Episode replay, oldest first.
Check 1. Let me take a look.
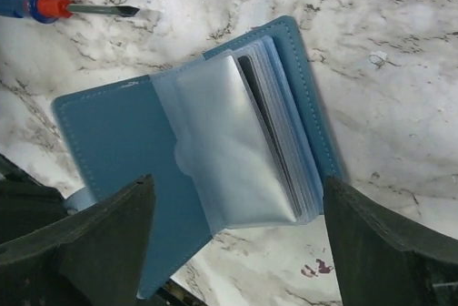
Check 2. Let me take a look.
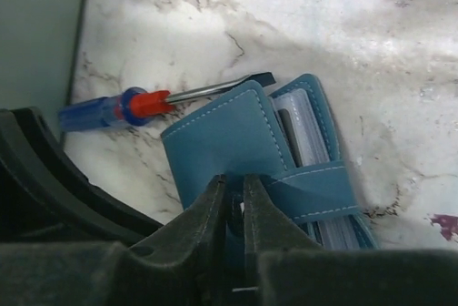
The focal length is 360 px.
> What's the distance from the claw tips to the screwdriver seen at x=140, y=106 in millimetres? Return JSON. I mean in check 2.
{"value_mm": 85}
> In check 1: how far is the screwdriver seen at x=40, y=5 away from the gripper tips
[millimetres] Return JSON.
{"value_mm": 202}
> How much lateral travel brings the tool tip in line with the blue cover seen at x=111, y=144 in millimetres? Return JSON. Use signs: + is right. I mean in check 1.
{"right_mm": -63}
